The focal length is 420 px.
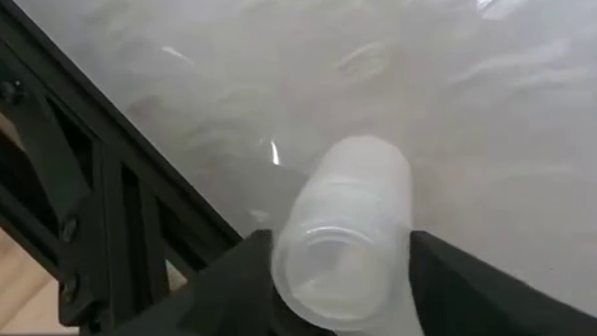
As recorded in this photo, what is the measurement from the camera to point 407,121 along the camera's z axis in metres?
0.15

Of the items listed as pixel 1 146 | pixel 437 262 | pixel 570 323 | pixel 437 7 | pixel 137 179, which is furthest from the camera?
pixel 1 146

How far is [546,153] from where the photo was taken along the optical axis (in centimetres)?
14.0

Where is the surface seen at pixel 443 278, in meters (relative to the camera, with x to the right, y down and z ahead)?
(0.029, 0.022, 0.084)

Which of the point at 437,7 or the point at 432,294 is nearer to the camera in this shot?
the point at 432,294

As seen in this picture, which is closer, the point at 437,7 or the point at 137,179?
the point at 437,7

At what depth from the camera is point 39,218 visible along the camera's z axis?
18.7 centimetres

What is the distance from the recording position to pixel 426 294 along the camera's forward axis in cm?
9.2

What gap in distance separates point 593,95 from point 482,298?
3.80 inches

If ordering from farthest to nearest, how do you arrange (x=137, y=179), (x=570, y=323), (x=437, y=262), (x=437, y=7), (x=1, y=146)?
(x=1, y=146)
(x=137, y=179)
(x=437, y=7)
(x=437, y=262)
(x=570, y=323)

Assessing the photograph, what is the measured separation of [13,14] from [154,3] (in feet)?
0.17

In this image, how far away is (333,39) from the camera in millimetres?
142

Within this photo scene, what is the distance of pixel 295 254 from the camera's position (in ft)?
0.35

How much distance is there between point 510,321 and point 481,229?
0.331 feet

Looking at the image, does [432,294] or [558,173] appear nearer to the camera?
[432,294]

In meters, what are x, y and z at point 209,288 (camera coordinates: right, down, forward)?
(-0.015, 0.021, 0.072)

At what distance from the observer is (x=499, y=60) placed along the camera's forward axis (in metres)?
0.13

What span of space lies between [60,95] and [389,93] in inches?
4.59

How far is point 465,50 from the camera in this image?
0.13m

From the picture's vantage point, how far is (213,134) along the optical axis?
16.6 cm

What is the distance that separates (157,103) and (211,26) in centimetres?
3.9

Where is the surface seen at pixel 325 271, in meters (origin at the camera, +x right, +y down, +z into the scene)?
(0.007, 0.026, 0.105)

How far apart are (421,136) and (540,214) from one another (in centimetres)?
5.1
